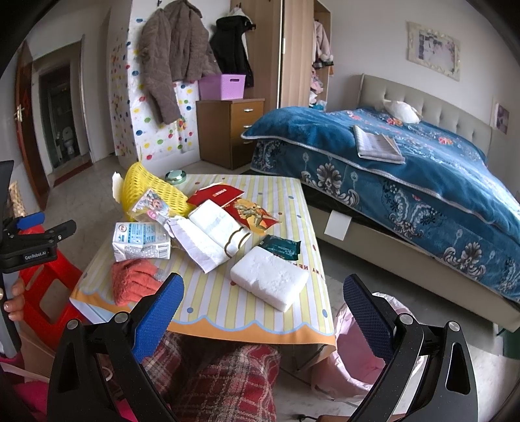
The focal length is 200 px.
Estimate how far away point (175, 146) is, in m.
1.54
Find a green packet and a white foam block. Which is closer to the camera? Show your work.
Green packet: at (284, 248), depth ≈ 34.8 cm
White foam block: at (275, 280), depth ≈ 27.8 cm
Depths: 27.8 < 34.8
Answer: white foam block
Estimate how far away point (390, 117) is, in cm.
149.0
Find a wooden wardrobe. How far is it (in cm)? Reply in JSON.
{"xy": [269, 65], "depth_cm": 130.1}
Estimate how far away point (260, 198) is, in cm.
51.0
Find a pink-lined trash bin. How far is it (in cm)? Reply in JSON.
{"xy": [342, 374], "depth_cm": 29.5}
